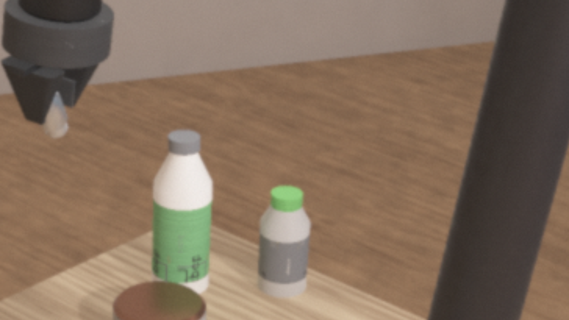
I need the actual distance from the point at (279, 208) to the can at (158, 319), not the on-screen one. 0.17 m or so.
I need the actual distance from the point at (513, 133) to the bottle at (182, 214), not the on-screen one. 0.61 m or so.
I need the actual distance from the point at (504, 144) to the point at (218, 239), not the on-screen one. 0.74 m or so.
